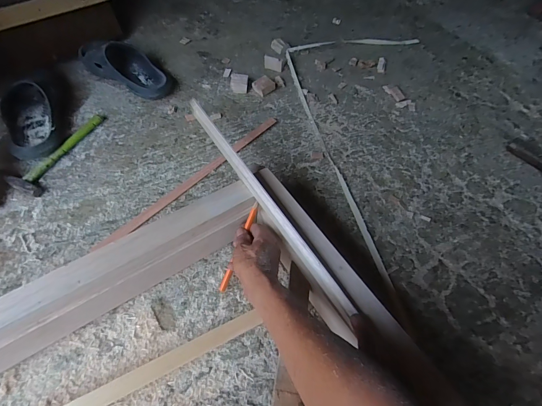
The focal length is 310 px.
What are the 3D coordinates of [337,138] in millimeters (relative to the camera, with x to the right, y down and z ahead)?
(163, -160, 766)

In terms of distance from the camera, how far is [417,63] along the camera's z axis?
0.947 meters

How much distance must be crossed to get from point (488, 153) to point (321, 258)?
0.586m

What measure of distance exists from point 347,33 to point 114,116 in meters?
0.761

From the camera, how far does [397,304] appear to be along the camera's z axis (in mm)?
547

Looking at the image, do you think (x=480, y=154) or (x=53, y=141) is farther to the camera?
(x=480, y=154)

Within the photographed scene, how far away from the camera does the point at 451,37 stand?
103.3 cm

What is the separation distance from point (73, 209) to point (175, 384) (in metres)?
0.386

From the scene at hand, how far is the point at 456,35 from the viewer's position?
103.8 cm

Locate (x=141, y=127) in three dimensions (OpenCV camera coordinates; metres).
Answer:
(-0.312, -0.181, 0.748)

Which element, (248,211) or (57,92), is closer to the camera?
(248,211)

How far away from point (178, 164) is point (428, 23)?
991 mm

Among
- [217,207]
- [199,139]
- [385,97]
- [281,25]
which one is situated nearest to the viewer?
[217,207]

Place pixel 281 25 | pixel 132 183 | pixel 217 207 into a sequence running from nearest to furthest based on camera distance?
1. pixel 217 207
2. pixel 132 183
3. pixel 281 25

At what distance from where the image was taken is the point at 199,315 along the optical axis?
1.695ft

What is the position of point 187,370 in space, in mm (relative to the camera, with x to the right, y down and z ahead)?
(-127, 255, 472)

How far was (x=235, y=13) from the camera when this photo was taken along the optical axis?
105.6 cm

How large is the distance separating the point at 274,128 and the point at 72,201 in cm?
46.7

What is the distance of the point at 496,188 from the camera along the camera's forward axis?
0.708m

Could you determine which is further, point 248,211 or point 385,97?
point 385,97

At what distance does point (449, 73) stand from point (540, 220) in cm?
49.8

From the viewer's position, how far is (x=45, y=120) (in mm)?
695

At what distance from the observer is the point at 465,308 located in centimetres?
54.9
